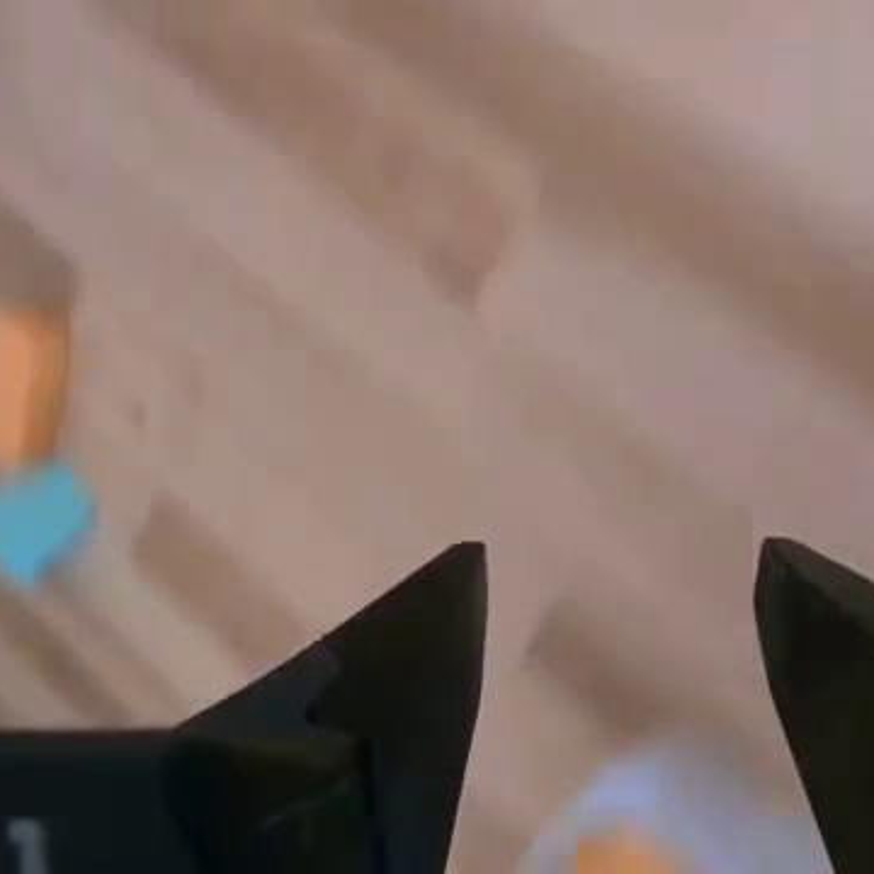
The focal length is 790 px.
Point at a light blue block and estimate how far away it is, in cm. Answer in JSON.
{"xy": [35, 513], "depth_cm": 32.3}
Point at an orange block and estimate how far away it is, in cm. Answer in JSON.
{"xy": [18, 404], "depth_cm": 31.9}
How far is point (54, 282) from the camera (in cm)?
32.2
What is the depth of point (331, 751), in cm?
5.4
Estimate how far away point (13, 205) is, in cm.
32.6
